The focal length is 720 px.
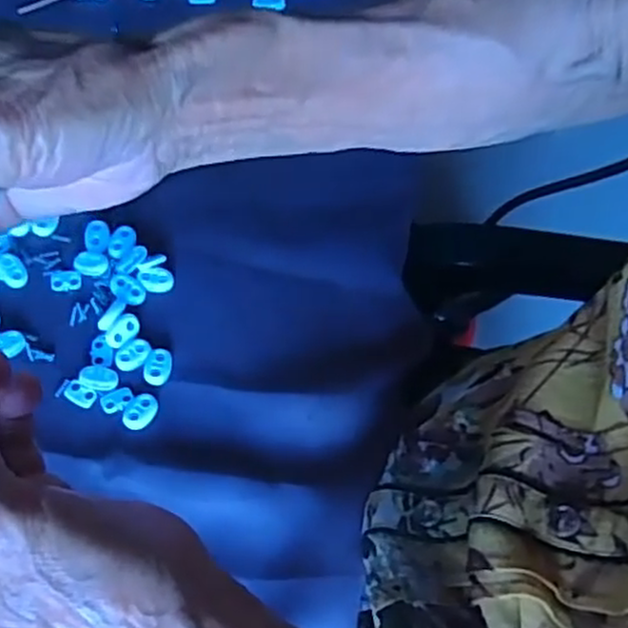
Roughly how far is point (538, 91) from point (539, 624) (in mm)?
220

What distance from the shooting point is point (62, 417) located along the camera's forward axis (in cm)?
38.9

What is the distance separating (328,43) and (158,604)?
0.204 m

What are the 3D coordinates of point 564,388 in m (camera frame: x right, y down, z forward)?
(0.109, 0.037, 0.349)

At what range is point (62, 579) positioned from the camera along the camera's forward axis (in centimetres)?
18.4

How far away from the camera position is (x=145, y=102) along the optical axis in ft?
0.766

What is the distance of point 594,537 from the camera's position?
30.5 centimetres

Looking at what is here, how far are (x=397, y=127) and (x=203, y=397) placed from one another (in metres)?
0.172

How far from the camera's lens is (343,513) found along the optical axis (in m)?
0.371

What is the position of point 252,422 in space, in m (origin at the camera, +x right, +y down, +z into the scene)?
(-0.036, 0.062, 0.400)

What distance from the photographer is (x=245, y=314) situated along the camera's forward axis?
0.441 m

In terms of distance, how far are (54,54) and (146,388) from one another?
222 millimetres

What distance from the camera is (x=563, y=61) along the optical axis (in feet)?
1.125

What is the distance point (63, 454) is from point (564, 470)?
249 mm

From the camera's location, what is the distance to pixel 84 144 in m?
0.219

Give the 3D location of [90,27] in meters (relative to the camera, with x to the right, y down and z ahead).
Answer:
(-0.167, -0.203, 0.552)

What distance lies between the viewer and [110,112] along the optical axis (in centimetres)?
22.0
